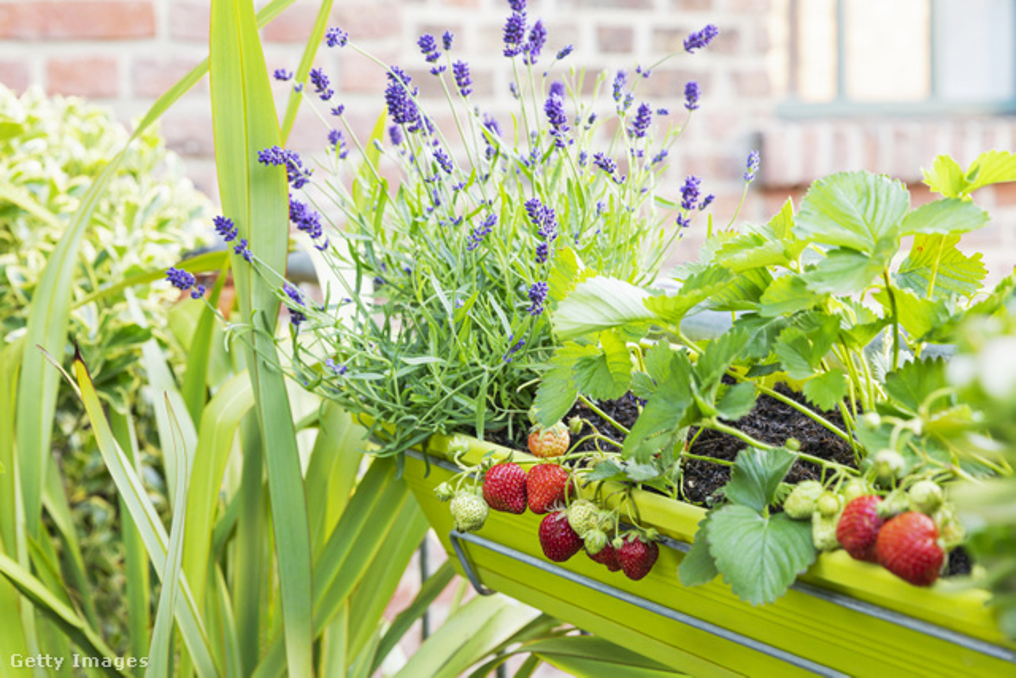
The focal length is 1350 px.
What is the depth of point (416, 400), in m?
0.860
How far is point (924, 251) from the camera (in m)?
0.735
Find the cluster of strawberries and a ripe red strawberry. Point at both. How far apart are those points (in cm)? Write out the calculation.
Cluster of strawberries: pixel (556, 510), depth ≈ 75.3 cm
Ripe red strawberry: pixel (912, 548), depth ≈ 59.2 cm
Offset across the image ≈ 15.1 cm
Depth offset = 75.3 − 59.2 = 16.1 cm
Straight-line distance = √(offset across the image² + depth offset²) = √(15.1² + 16.1²) = 22.1 cm
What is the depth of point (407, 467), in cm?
91.3
